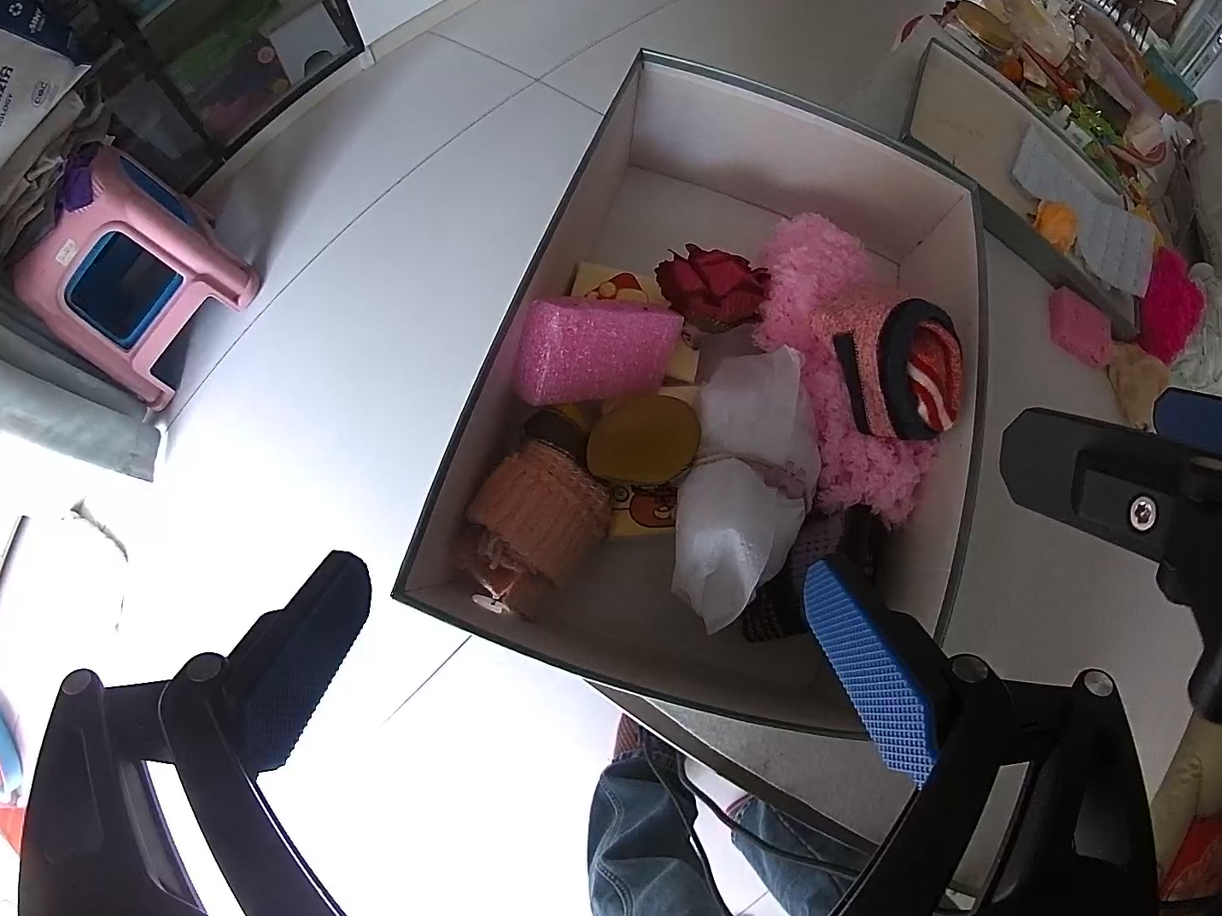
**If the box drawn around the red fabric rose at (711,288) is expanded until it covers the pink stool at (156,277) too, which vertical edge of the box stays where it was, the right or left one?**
right

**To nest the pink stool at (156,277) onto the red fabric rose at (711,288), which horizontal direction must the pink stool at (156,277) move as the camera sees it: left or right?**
right

